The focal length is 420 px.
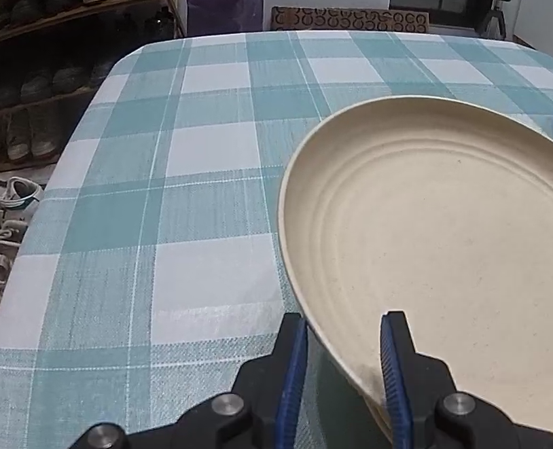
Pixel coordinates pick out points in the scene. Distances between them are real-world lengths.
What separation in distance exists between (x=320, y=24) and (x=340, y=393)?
1.135m

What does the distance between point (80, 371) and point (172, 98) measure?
0.303m

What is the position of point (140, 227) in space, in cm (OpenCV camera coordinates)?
(-9.5, 0.3, 28.1)

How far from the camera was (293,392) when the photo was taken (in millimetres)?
86

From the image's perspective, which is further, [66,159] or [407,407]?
[66,159]

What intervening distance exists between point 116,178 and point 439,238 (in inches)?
9.99

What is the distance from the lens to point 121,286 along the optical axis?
245mm

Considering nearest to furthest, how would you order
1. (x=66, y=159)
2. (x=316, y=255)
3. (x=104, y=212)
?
1. (x=316, y=255)
2. (x=104, y=212)
3. (x=66, y=159)

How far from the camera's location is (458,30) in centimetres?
179.3

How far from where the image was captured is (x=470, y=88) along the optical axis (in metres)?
0.438

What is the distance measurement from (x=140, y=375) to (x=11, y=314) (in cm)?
10.6

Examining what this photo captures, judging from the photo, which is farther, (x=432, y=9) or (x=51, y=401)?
(x=432, y=9)

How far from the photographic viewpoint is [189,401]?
0.630 feet

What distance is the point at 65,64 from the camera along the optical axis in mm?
964

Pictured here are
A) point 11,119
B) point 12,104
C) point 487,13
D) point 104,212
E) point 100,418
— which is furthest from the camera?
point 487,13

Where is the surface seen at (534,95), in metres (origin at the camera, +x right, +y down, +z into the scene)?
(0.322, -0.166, 0.436)

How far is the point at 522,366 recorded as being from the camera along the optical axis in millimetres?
143

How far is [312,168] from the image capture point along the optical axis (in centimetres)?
17.9

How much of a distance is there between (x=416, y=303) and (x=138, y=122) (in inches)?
12.78

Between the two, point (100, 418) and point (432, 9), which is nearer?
point (100, 418)

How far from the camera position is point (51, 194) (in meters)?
0.311

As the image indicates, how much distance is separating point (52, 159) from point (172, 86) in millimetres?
876

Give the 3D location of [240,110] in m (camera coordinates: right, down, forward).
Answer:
(-0.037, -0.110, 0.396)
